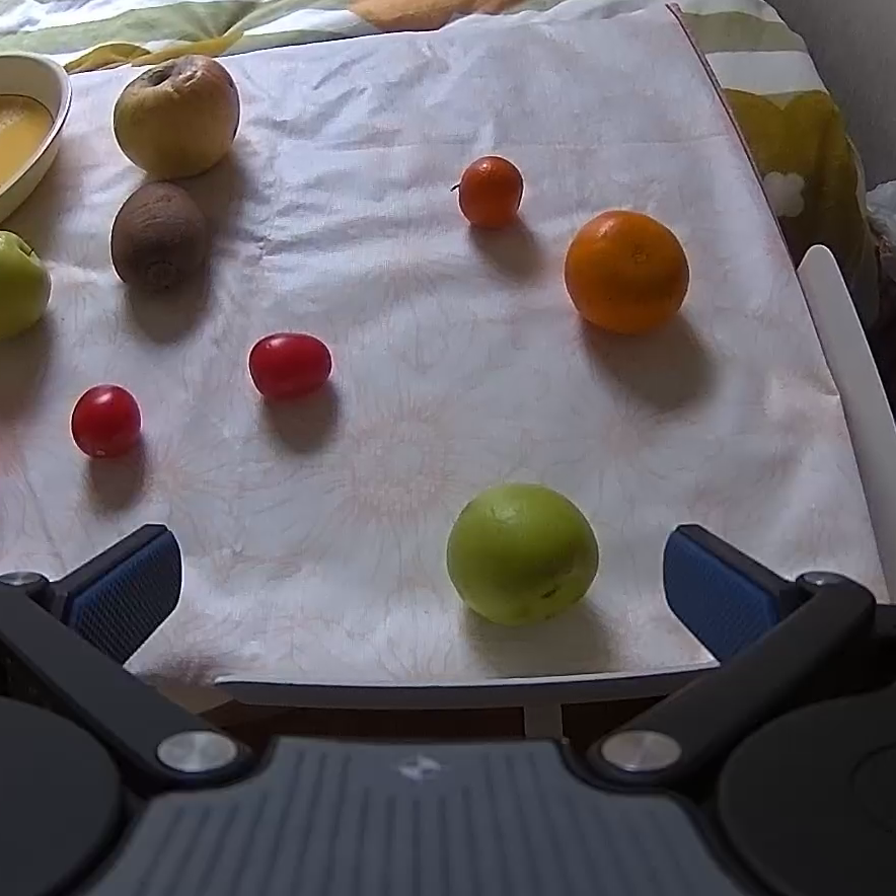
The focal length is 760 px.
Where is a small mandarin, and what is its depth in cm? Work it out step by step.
Position in the image: (491, 191)
Edge pixels: (489, 155), (489, 230)
Size in the image = 230 - 155 = 75 px
Actual size ≈ 3.9 cm
Depth = focal length × actual size / size in the image = 760 × 3.9 / 75 = 39.5 cm
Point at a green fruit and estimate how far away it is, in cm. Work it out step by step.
Position in the image: (521, 552)
Edge pixels: (449, 577), (592, 529)
Size in the image = √((592 - 449)² + (577 - 529)²) = 151 px
Actual size ≈ 5.4 cm
Depth = focal length × actual size / size in the image = 760 × 5.4 / 151 = 27.2 cm
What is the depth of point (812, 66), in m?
0.736
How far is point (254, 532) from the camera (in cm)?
30.3
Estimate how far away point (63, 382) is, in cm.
34.6
